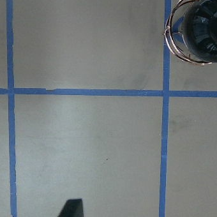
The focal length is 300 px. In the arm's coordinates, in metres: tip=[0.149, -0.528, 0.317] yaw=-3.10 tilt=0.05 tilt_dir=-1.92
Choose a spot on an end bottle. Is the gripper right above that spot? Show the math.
End bottle: pixel (215, 27)
Spot straight below the gripper: (154, 121)
Error right in the picture ~ 0.053 m
Error up in the picture ~ 0.114 m
Picture right, in the arm's axes = (cos(yaw), sin(yaw)) = (cos(-3.10), sin(-3.10)) = (-0.999, -0.042)
Picture up, in the arm's axes = (-sin(yaw), cos(yaw)) = (0.042, -0.999)
Move = error right * picture right + error up * picture up = 0.053 * (-0.999, -0.042) + 0.114 * (0.042, -0.999) = (-0.048, -0.116) m
Target = tip + move = (0.149, -0.528) + (-0.048, -0.116) = (0.101, -0.644) m
Length of the move = sqrt((-0.048)**2 + (-0.116)**2) = 0.126 m
Lined up (within 0.02 m)? 0.126 >= 0.02, so no
